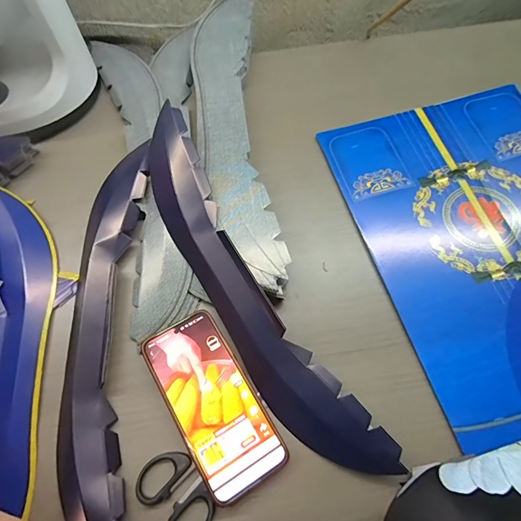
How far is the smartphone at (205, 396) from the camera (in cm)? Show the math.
Opposite edges: (171, 327), (257, 484)
True span parallel to the image plane ≈ 17.0 cm
Apparent span = √((257 − 171)² + (484 − 327)²) = 179 px
Focal length ≈ 360 px
Depth = focal length × true span ÷ apparent span = 360 × 17.0 ÷ 179 = 34.2 cm
